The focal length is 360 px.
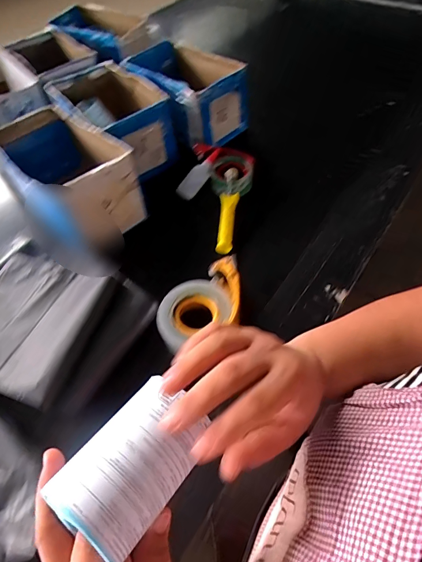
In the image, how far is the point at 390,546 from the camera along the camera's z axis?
0.632ft

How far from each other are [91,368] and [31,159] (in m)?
0.427

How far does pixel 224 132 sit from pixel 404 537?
825 mm

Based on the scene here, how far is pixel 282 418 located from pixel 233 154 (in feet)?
2.106

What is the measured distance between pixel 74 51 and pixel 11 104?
229mm

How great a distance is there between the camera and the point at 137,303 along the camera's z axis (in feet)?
1.965

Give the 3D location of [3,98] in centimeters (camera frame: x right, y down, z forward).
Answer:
(-44.6, -39.3, 77.9)

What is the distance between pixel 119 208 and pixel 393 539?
2.039ft

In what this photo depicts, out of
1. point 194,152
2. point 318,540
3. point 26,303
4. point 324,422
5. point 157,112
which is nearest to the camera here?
point 318,540

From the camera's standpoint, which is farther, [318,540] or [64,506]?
[318,540]

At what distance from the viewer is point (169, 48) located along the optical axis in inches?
34.36

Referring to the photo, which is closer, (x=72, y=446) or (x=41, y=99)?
(x=72, y=446)

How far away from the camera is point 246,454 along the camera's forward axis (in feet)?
0.831

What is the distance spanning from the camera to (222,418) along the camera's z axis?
0.743 ft

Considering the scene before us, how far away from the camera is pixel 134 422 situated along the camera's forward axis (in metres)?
0.249

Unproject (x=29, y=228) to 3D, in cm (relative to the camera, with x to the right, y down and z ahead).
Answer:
(-39.3, -11.4, 78.2)

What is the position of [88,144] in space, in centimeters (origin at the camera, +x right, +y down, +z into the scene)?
(-24.8, -27.6, 73.3)

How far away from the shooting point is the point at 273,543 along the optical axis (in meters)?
0.286

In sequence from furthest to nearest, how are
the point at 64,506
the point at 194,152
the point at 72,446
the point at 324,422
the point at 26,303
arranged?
the point at 194,152
the point at 26,303
the point at 72,446
the point at 324,422
the point at 64,506

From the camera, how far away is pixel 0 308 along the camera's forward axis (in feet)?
1.933

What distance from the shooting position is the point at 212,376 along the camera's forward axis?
0.237 meters

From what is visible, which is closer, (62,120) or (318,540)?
(318,540)

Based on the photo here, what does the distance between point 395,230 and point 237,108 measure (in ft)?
2.511
